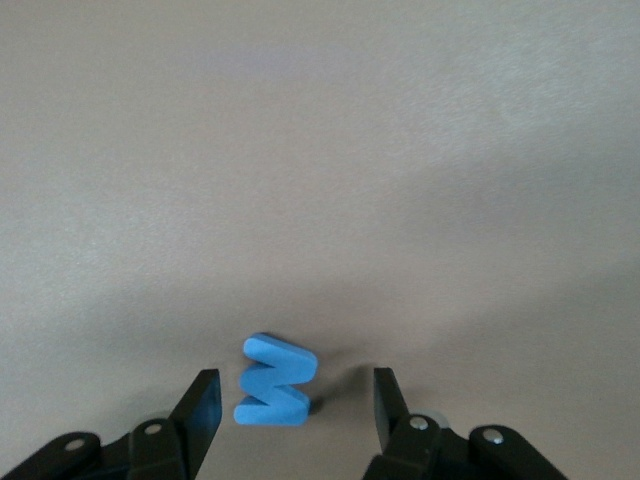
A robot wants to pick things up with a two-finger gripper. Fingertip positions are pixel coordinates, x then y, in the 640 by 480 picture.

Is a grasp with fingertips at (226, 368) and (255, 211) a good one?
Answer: No

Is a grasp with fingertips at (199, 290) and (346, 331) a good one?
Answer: No

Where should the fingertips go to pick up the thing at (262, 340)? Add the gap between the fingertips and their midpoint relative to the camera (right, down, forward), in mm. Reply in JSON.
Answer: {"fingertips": [[269, 455], [298, 303]], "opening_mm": 71, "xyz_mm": [-17, 62, 171]}

